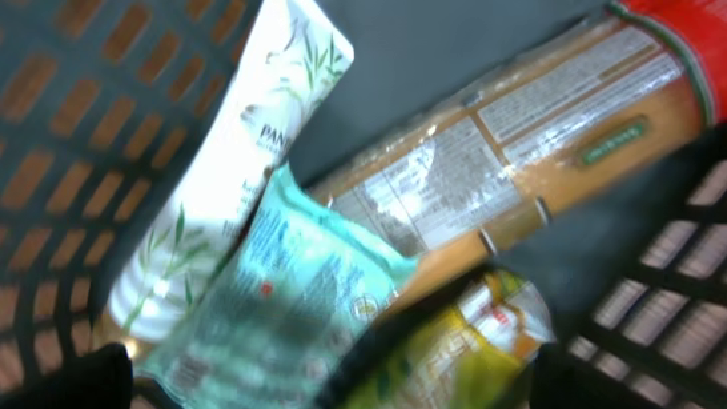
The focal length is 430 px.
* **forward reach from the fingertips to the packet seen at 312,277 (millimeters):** 92
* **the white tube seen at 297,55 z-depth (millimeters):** 202
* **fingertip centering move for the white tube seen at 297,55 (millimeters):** 12 to the left, then 50 up
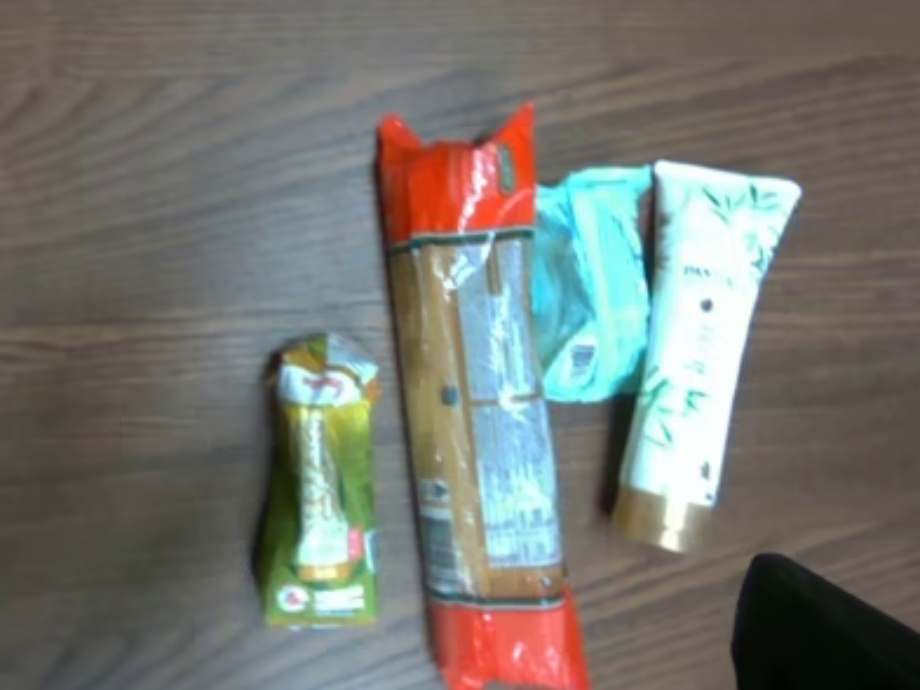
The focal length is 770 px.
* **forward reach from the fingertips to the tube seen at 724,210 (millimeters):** 330
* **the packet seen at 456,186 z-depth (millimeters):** 368
